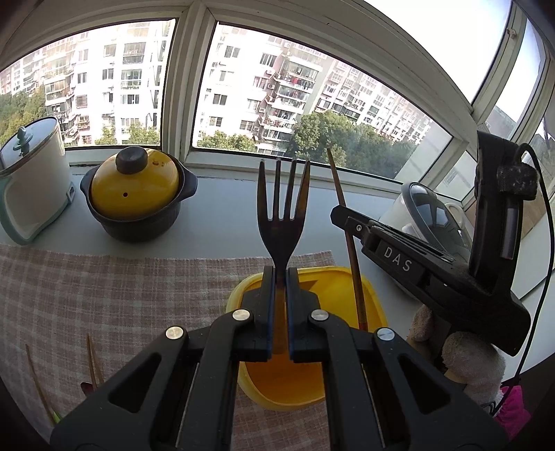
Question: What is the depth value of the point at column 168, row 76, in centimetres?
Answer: 26.8

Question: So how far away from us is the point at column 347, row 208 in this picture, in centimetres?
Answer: 17.7

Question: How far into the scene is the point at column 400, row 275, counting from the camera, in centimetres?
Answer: 8.9

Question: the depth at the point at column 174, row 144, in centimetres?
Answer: 35.5

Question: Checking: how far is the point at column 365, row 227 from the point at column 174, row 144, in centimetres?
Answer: 36.5

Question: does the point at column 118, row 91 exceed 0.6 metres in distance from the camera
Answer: No.

